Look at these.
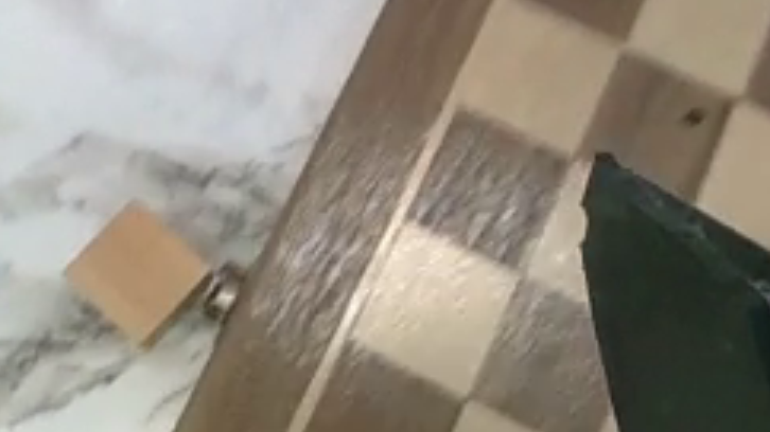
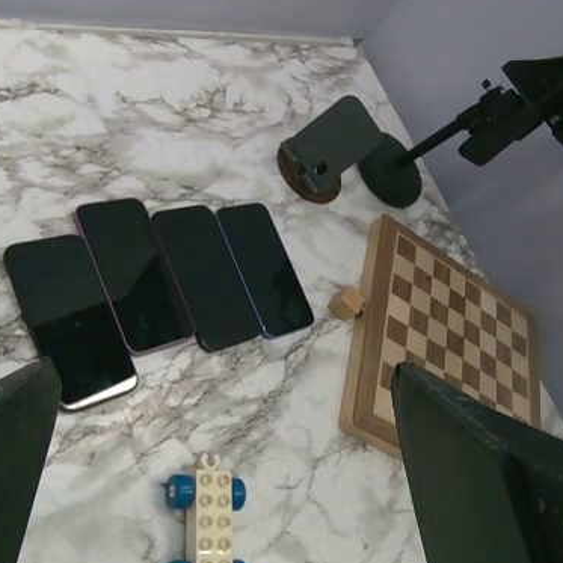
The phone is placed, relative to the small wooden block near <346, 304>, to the left in this shot.
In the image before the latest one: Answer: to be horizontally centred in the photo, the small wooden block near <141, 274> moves right.
